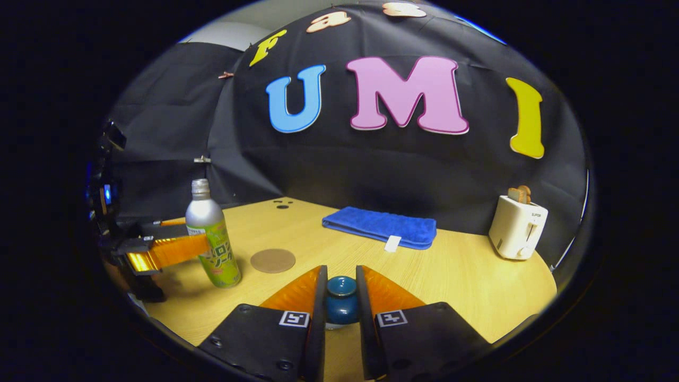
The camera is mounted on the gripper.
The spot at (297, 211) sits 728 millimeters from the camera.
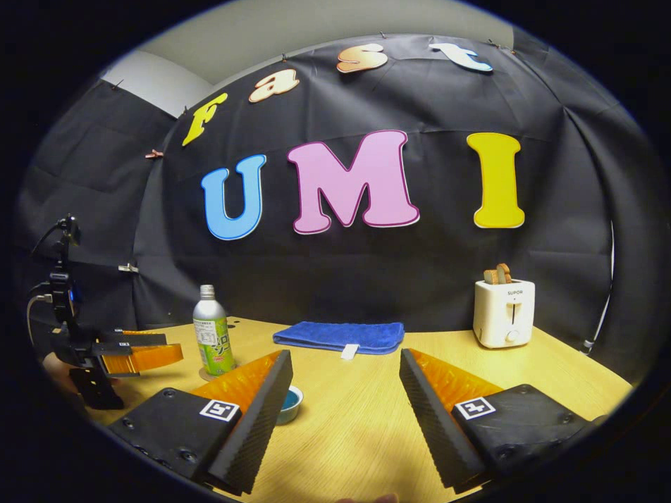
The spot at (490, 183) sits 490 millimeters from the camera.
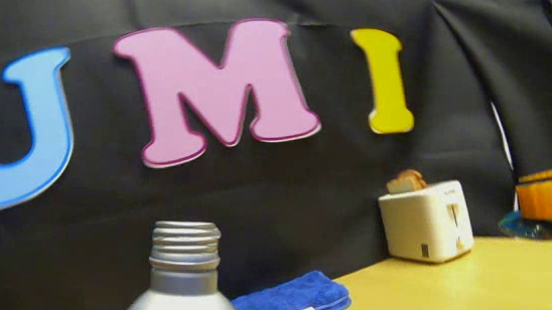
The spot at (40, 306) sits 393 millimeters from the camera.
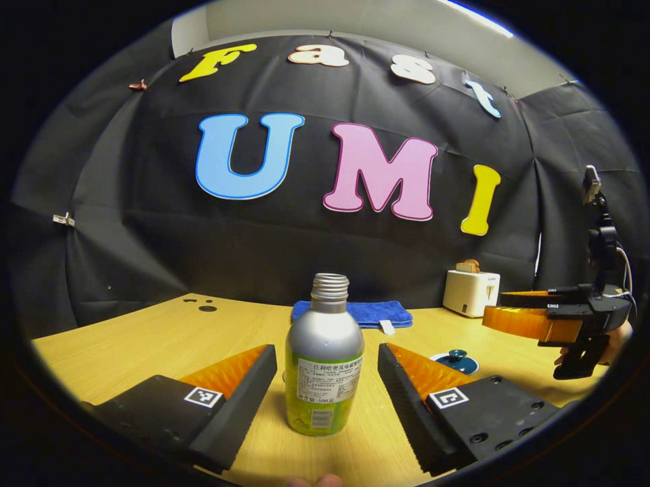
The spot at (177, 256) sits 551 millimeters from the camera.
